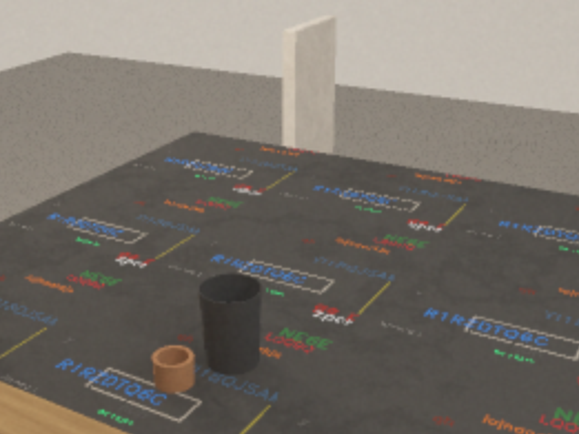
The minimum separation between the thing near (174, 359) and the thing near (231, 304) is 20 millimeters.
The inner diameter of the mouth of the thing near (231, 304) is 66 millimeters.
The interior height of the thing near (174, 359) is 24 millimeters.
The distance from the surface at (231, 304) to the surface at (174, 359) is 98 millimeters.
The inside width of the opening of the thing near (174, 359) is 34 millimeters.
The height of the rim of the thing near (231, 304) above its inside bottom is 83 millimeters.
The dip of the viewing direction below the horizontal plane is 23°.
